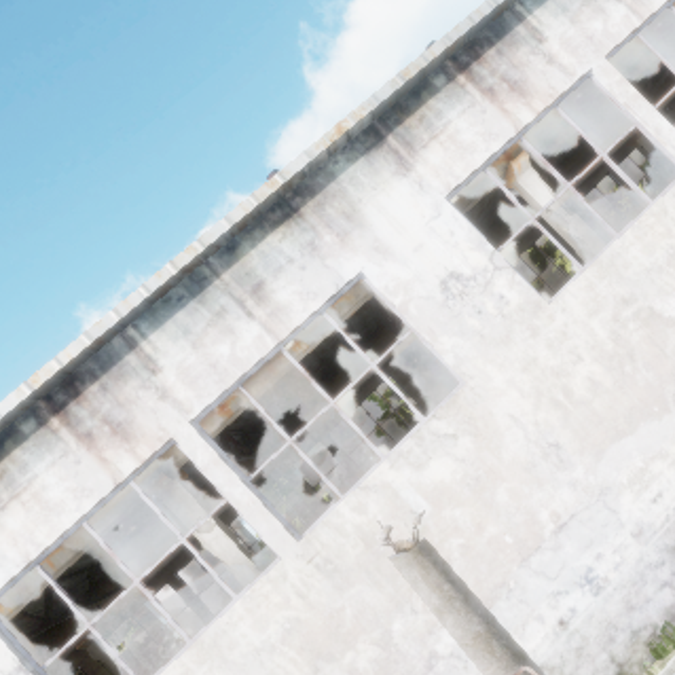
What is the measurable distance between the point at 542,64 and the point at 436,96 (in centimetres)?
208

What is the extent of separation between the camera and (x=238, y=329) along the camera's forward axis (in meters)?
11.8

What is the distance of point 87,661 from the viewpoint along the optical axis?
96.4ft

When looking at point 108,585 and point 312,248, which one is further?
point 108,585

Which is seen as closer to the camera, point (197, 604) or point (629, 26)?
point (629, 26)

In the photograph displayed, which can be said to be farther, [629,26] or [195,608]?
[195,608]

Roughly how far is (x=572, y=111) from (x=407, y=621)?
445 inches

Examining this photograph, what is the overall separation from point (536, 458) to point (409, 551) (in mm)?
5340

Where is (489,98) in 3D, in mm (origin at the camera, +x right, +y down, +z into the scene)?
(2811, -4352, 11967)

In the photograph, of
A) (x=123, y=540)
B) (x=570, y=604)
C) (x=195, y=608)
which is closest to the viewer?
(x=570, y=604)

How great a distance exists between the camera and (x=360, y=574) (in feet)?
36.1

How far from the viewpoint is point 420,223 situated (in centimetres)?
1176

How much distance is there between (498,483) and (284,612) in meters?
3.93

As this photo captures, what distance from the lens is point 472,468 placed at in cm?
1104

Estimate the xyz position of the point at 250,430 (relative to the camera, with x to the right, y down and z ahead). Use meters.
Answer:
(-3.16, 3.68, 28.02)

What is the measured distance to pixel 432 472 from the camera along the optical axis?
1110 cm

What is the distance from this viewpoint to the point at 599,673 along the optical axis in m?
10.3

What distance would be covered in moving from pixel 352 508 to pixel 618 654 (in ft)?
16.2

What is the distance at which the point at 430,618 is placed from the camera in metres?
10.8

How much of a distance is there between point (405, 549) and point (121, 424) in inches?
262

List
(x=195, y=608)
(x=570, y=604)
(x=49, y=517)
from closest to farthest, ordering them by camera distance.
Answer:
(x=570, y=604) → (x=49, y=517) → (x=195, y=608)

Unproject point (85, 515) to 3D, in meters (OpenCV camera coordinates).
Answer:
(-3.83, 2.81, 11.74)

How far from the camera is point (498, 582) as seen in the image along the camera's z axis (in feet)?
35.2
